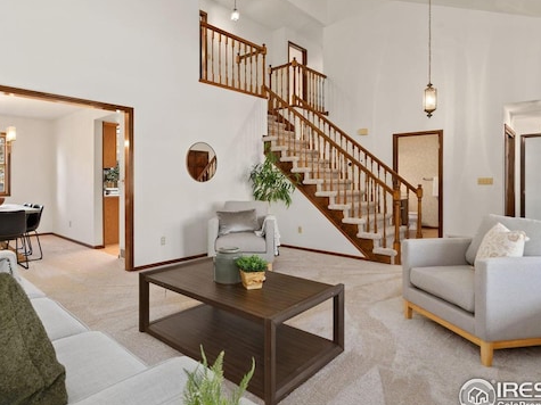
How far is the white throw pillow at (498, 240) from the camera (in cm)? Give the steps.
Endpoints: (474, 262), (528, 238)
Real span ≈ 39.1 cm
Span in pixels = sqrt((528 - 474)^2 + (262 - 238)^2) = 59 px
Focal length ≈ 360 px
Distance from the camera = focal length * real span / span in pixels = 360 * 39.1 / 59 = 238.6 cm
